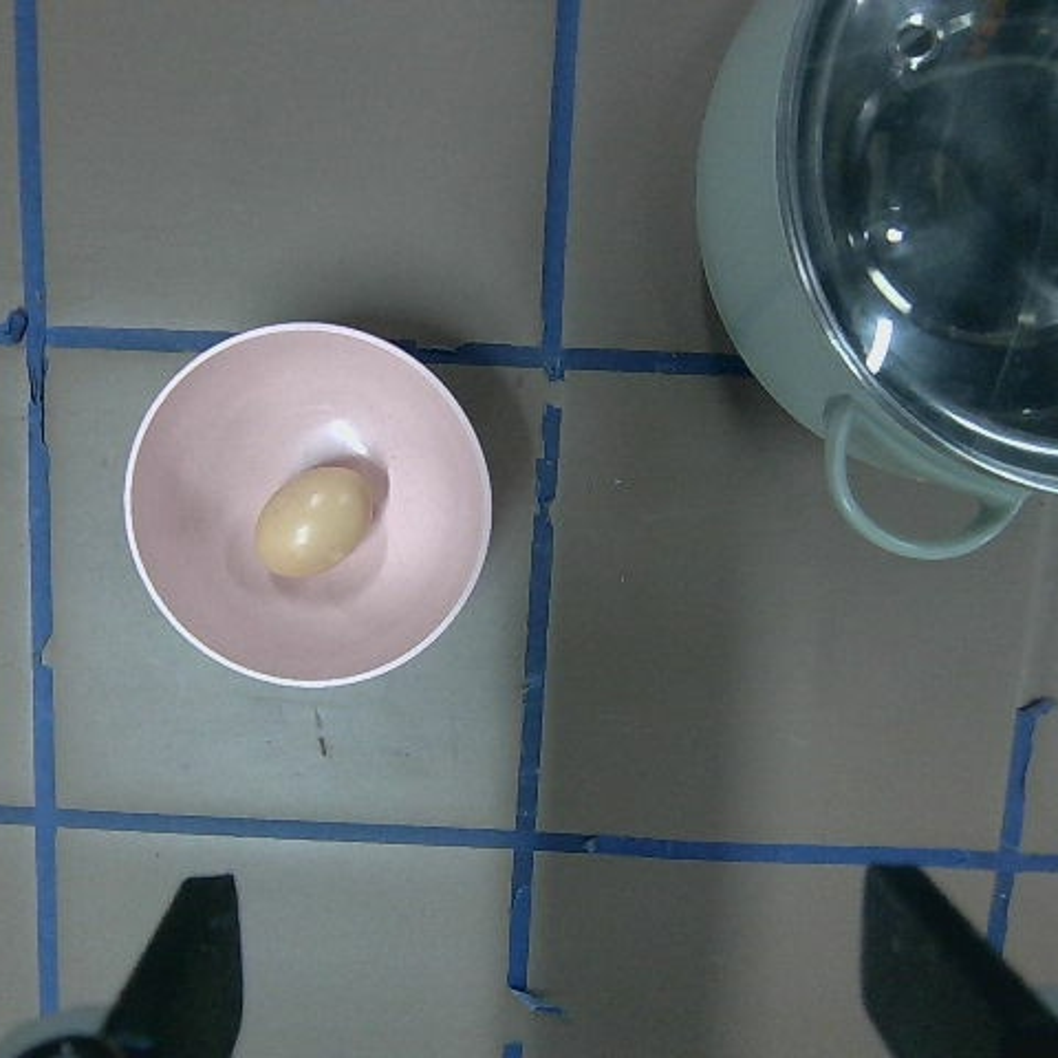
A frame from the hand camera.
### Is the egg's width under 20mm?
No

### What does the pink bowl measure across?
148mm

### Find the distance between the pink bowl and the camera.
460mm

